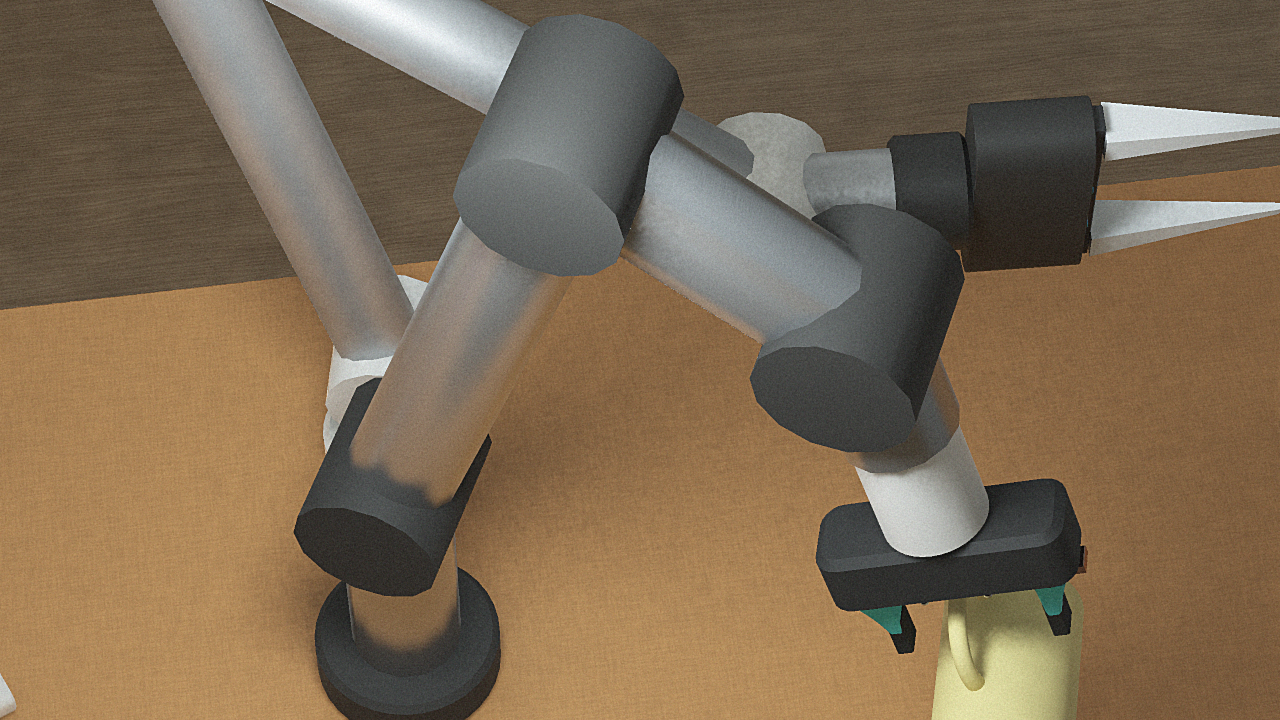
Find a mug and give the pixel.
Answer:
(1007, 659)

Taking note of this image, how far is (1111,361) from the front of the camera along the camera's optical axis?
2.208m

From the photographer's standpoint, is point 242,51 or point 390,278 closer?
point 242,51

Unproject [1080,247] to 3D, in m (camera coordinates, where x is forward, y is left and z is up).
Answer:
(1.893, -0.239, 0.061)

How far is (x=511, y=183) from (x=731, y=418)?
61.8 cm

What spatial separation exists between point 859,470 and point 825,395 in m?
0.083

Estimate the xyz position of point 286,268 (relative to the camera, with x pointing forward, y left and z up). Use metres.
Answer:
(3.001, 0.304, 0.079)

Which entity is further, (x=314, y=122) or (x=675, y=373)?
(x=675, y=373)

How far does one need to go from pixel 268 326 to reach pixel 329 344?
0.042 meters

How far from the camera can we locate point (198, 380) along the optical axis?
7.201ft

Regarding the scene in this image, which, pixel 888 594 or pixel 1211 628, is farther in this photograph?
pixel 1211 628

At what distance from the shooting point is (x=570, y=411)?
7.163ft

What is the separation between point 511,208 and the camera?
160.0 cm

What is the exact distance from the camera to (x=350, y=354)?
2032mm

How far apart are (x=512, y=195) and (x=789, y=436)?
61.3cm

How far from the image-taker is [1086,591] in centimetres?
211.1

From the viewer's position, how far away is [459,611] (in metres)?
2.037

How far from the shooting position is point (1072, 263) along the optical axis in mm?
1908
